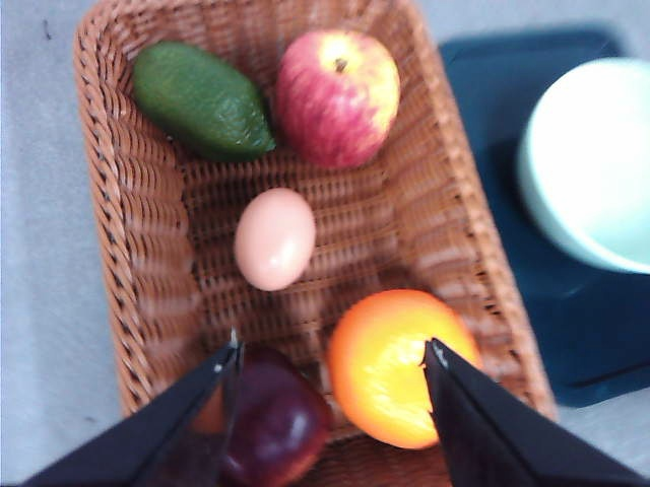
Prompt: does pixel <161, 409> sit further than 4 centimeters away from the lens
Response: Yes.

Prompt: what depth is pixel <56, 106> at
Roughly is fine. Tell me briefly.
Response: In camera coordinates, pixel <56, 106> has a depth of 30 centimeters.

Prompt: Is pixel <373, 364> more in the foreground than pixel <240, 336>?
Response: Yes.

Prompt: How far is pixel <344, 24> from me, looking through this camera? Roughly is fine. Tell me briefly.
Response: The distance from the camera to pixel <344, 24> is 29 centimeters.

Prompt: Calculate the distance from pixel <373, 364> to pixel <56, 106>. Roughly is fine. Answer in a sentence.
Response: Measured point to point, pixel <373, 364> and pixel <56, 106> are 26 centimeters apart.

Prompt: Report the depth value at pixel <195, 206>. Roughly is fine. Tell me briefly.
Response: By my estimate, pixel <195, 206> is 28 centimeters from the camera.

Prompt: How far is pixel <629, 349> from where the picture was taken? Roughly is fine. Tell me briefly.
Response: By my estimate, pixel <629, 349> is 31 centimeters from the camera.

